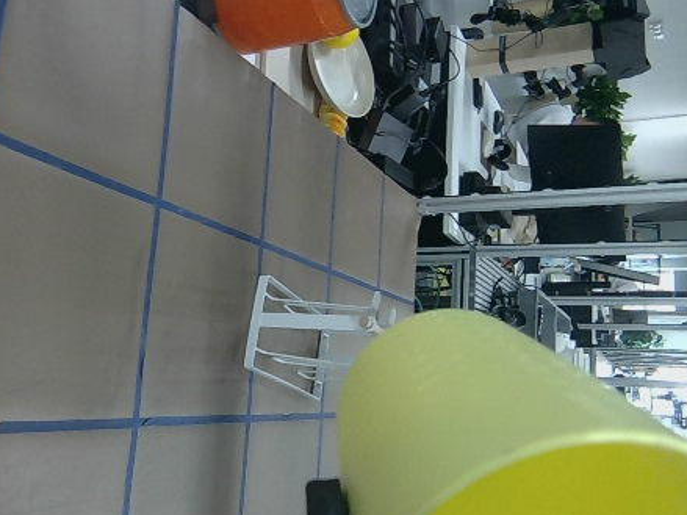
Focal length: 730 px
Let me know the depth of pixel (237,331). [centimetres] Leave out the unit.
94.2
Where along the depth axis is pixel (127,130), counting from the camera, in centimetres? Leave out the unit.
74.7
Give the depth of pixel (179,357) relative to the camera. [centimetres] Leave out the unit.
82.3
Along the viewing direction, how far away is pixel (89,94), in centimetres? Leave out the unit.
69.5
